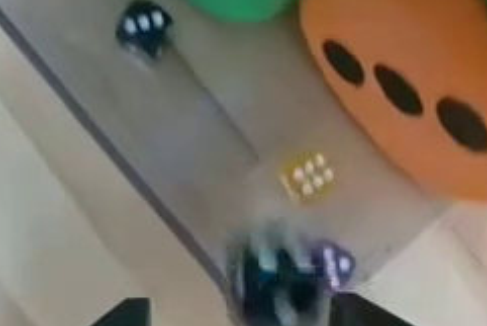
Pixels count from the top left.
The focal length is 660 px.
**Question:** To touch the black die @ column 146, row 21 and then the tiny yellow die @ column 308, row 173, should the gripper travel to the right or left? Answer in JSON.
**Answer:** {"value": "right"}

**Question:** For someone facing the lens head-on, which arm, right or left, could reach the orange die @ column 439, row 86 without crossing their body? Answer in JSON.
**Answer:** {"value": "left"}

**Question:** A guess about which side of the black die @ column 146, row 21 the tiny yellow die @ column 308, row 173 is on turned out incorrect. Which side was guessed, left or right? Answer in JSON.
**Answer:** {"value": "left"}

